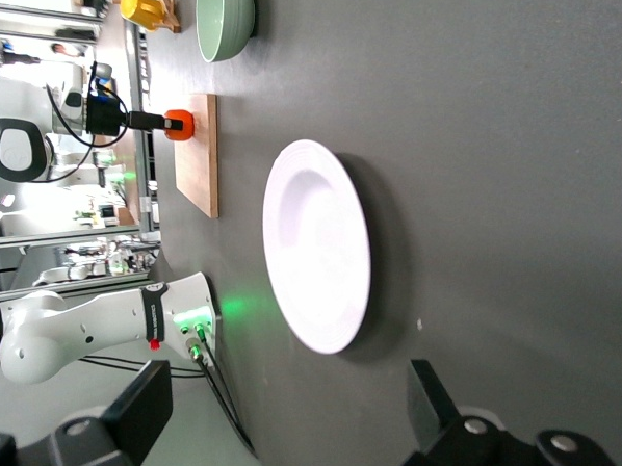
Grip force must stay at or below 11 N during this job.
Measure the plate seen at column 318, row 246 to the spot at column 367, row 48, straight line.
0.207m
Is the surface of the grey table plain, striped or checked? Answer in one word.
Plain
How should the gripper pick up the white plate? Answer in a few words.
Gently, by its rim
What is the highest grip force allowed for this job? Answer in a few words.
11 N at most
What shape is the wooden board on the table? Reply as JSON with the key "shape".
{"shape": "rectangular"}
